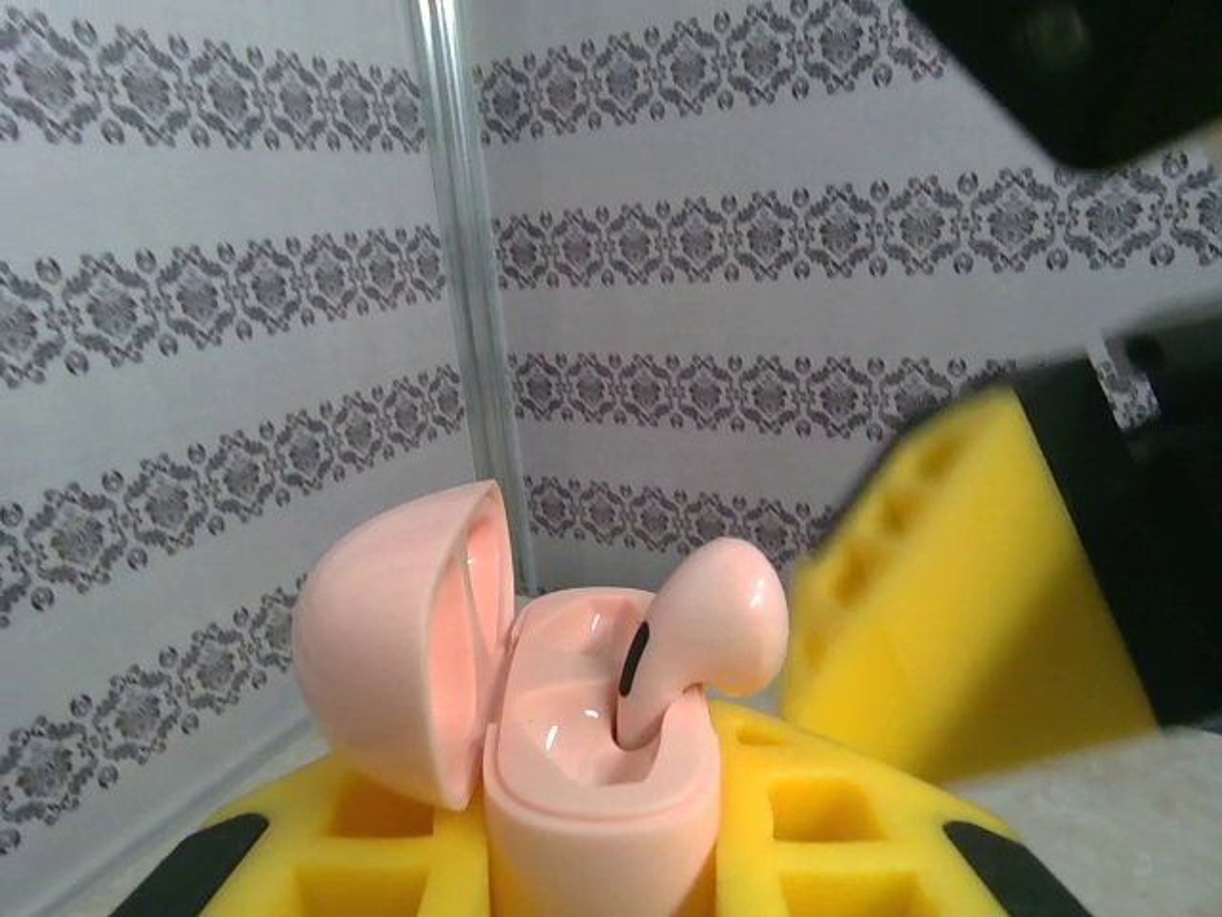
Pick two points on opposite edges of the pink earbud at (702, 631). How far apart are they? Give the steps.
True span: about 1.8 cm
Endpoints: (623, 669), (783, 593)
Span in the image = sqrt((783 - 623)^2 + (669 - 593)^2) = 177 px
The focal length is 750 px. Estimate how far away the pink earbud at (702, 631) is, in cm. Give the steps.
Distance = focal length * true span / span in the image = 750 * 1.8 / 177 = 7.6 cm
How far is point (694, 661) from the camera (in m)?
0.072
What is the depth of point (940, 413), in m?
0.128
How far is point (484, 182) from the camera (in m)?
0.722
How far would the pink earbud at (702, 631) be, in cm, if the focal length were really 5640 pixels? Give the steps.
Distance = focal length * true span / span in the image = 5640 * 1.8 / 177 = 57.4 cm
